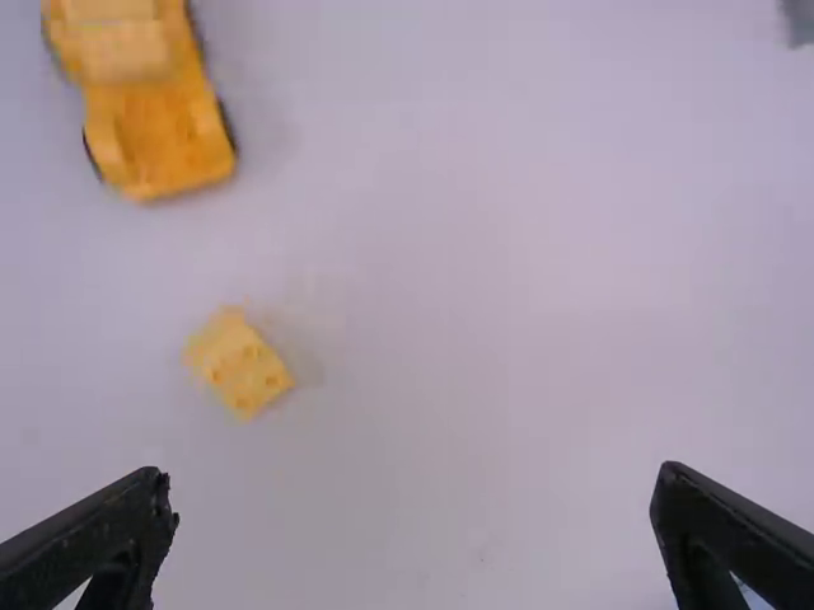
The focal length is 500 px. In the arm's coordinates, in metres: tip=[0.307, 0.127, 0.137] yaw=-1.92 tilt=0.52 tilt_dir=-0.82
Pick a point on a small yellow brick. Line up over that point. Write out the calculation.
Small yellow brick: pixel (227, 355)
Where the gripper would land: (330, 381)
Error right in the picture ≈ -0.049 m
Error up in the picture ≈ 0.017 m
Picture right, in the arm's axes = (cos(yaw), sin(yaw)) = (cos(-1.92), sin(-1.92)) = (-0.342, -0.940)
Picture up, in the arm's axes = (-sin(yaw), cos(yaw)) = (0.940, -0.342)
Move = error right * picture right + error up * picture up = -0.049 * (-0.342, -0.940) + 0.017 * (0.940, -0.342) = (0.033, 0.040) m
Target = tip + move = (0.307, 0.127) + (0.033, 0.040) = (0.340, 0.167) m
Length of the move = sqrt(0.033^2 + 0.040^2) = 0.052 m
Already lined up (within 0.02 m)? 0.052 >= 0.02, so no
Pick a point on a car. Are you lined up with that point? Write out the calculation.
Car: pixel (157, 134)
Where the gripper would land: (330, 381)
Error right in the picture ≈ -0.077 m
Error up in the picture ≈ 0.115 m
Picture right, in the arm's axes = (cos(yaw), sin(yaw)) = (cos(-1.92), sin(-1.92)) = (-0.342, -0.940)
Picture up, in the arm's axes = (-sin(yaw), cos(yaw)) = (0.940, -0.342)
Move = error right * picture right + error up * picture up = -0.077 * (-0.342, -0.940) + 0.115 * (0.940, -0.342) = (0.134, 0.033) m
Target = tip + move = (0.307, 0.127) + (0.134, 0.033) = (0.441, 0.160) m
Length of the move = sqrt(0.134^2 + 0.033^2) = 0.138 m
Lined up (within 0.02 m)? 0.138 >= 0.02, so no
